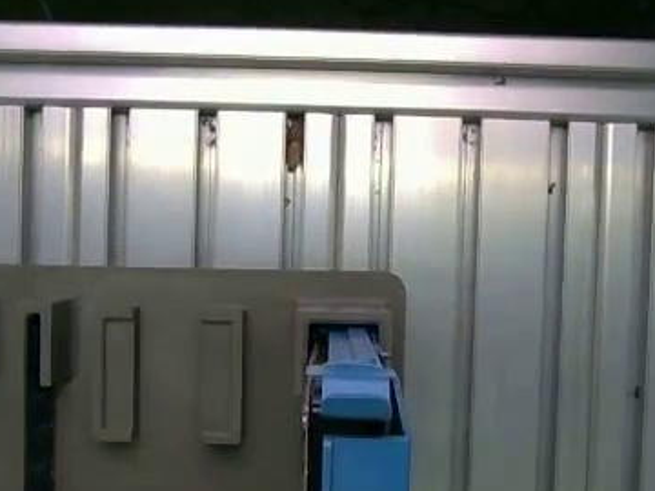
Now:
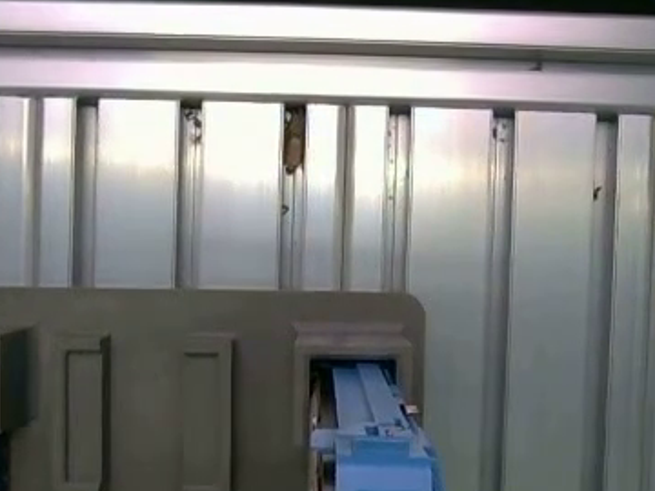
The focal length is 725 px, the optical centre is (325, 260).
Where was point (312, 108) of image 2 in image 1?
[309, 116]
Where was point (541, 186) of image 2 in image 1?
[503, 182]
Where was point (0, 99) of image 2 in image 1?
[46, 108]
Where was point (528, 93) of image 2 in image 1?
[492, 104]
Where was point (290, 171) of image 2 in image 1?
[291, 170]
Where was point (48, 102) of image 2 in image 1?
[86, 111]
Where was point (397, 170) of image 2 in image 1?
[382, 168]
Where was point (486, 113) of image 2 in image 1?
[457, 120]
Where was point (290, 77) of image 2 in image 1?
[290, 90]
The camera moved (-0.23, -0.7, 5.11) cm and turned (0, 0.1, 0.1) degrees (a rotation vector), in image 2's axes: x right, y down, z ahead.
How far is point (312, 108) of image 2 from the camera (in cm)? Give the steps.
In image 1: (309, 116)
Lens distortion: small
With the camera's turn undone = (309, 116) rotated by (0, -0.1, -0.1) degrees = (307, 116)
Parallax in y = 116 − 108 = 8 px, too small to triangulate
Depth by eye ≈ 27.7 cm
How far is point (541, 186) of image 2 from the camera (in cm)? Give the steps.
In image 1: (503, 182)
Lens distortion: small
With the camera's turn undone = (503, 182) rotated by (0, -0.1, -0.1) degrees = (502, 182)
Parallax in x = 502 − 541 = -39 px
Pixels from centre = 502 − 325 = 177 px
Depth = (focal length × move right − pixels from centre × move ahead) ÷ parallax = (725 × (-0.23) − 177 × 5.11) ÷ (-39) = (-166.75 − 904.47) ÷ (-39) = -1071.22 ÷ (-39) = 27.5 cm
